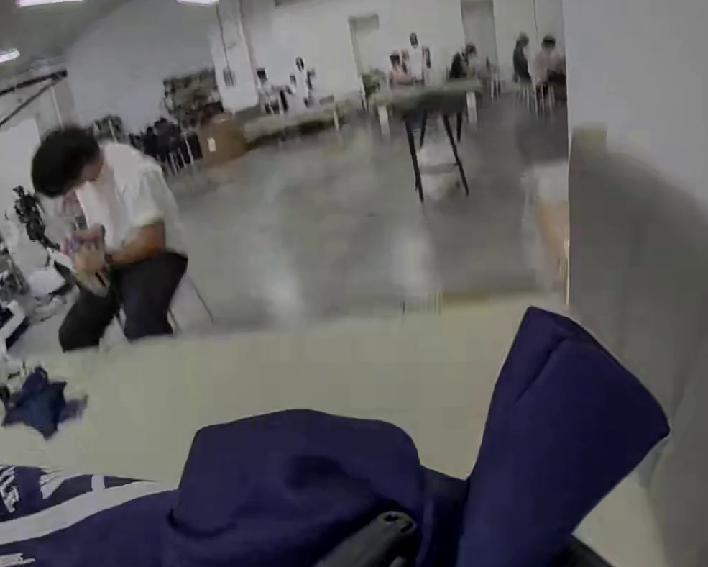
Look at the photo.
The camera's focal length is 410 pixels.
If I drew a straight line from the point at [356, 287] to the point at [671, 457], how long would it be?
[a] 1.9 meters
[b] 3.4 meters
[c] 6.2 meters
a
The point at [387, 343] — depth?
[a] 0.2 meters
[b] 0.8 meters
[c] 0.4 meters
[d] 1.7 meters
b
Relative to the camera, is the point at [671, 457] farther off than the point at [377, 198]?
[a] Yes
[b] No
b
Estimate the camera's range to the point at [413, 215].
[a] 1.7 meters
[b] 4.6 meters
[c] 2.8 meters
[d] 7.5 meters
c
What's the distance to the point at [411, 186] from the camera position?
[a] 5.3 meters
[b] 2.1 meters
[c] 1.3 meters
[d] 3.4 meters
d
